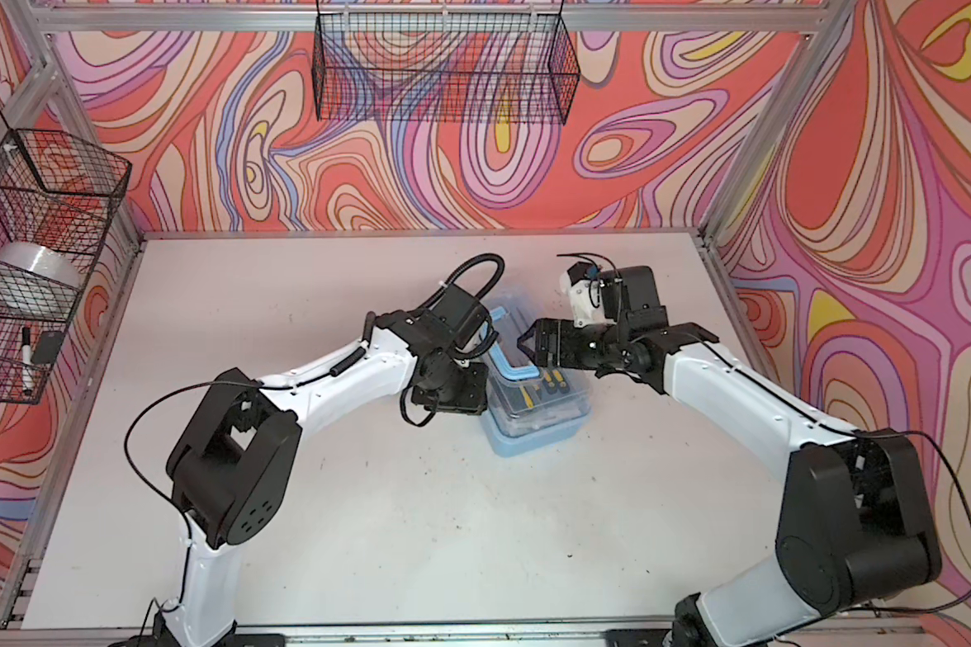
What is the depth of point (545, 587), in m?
0.815
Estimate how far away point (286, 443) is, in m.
0.491
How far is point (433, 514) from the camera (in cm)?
87.6
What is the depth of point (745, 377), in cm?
57.3
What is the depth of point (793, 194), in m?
1.058
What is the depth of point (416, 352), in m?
0.645
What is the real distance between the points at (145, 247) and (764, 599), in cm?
114.1
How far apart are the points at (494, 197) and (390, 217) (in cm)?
21.5
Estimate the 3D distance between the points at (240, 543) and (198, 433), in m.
0.102
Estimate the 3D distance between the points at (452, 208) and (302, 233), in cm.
31.8
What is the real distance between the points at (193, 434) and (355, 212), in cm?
77.7
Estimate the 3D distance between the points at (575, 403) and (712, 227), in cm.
61.4
